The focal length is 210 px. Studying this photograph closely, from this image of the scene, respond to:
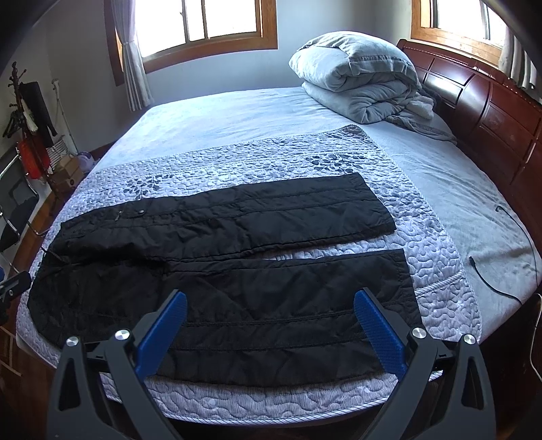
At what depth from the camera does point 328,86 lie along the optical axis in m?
0.80

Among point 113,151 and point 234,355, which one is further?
point 113,151

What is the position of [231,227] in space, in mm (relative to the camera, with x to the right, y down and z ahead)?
(-75, -5, 396)

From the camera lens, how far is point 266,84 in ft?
5.35

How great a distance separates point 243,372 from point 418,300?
12.35 inches

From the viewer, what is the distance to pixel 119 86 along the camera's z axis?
1.31 metres

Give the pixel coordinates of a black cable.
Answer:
(483, 278)

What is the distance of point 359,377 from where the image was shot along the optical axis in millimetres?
220

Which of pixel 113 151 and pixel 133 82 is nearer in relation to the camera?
pixel 113 151

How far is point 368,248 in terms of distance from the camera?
0.36 metres

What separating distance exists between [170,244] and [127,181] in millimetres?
428

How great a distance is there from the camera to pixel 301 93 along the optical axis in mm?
1134

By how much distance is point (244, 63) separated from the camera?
1460 millimetres

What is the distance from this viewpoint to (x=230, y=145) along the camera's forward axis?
0.71 meters

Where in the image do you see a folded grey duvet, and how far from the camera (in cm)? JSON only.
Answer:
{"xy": [359, 74], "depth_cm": 70.7}

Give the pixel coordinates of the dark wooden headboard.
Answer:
[491,112]

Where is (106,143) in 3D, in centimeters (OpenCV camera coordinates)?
(-192.1, -101.5, 171.5)

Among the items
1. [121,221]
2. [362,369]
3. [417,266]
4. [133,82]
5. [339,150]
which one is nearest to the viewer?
[362,369]

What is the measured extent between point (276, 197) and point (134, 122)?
217.7 centimetres

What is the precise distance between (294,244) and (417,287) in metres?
0.25
